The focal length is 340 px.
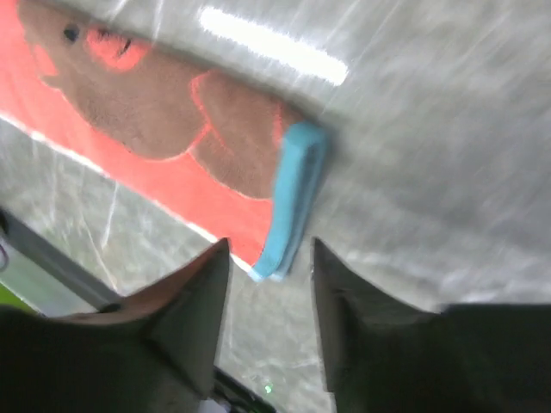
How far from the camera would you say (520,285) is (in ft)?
0.51

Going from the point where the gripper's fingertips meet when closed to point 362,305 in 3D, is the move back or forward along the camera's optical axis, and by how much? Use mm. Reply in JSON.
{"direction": "back", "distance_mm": 73}

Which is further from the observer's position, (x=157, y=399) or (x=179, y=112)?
(x=179, y=112)

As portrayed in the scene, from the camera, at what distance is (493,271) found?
0.16 m

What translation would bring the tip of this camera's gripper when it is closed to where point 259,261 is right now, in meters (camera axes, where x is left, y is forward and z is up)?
(0.010, 0.074, -0.019)

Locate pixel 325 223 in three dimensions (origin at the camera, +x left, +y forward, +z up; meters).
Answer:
(-0.025, 0.195, -0.011)

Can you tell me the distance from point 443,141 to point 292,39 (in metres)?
0.08

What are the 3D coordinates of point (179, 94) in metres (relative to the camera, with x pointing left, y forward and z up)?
(0.055, 0.179, 0.059)

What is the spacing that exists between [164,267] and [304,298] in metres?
0.16

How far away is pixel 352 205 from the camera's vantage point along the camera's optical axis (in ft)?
0.58

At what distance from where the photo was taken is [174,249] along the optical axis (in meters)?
0.31

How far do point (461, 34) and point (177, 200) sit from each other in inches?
7.61

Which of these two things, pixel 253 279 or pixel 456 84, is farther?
pixel 253 279

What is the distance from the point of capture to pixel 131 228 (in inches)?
12.97

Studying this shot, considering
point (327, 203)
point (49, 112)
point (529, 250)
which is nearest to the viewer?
point (529, 250)

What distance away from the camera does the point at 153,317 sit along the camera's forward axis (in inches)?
2.66

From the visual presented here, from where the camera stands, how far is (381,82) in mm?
136

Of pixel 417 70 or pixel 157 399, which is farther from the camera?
pixel 417 70

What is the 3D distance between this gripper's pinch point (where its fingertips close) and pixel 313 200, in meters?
0.05

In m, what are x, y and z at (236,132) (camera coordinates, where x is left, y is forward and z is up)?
(0.024, 0.174, 0.037)

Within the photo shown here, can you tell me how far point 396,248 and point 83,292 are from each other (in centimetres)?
55.1

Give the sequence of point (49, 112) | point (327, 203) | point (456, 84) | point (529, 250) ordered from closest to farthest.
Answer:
point (456, 84) < point (529, 250) < point (327, 203) < point (49, 112)

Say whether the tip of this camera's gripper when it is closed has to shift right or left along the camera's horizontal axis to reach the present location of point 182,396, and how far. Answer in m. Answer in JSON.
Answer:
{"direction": "left", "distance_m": 0.020}

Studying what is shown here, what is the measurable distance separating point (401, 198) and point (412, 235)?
2.2 cm

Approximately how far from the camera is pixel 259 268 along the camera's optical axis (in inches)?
8.88

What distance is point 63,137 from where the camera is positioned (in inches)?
10.62

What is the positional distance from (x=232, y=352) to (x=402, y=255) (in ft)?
0.88
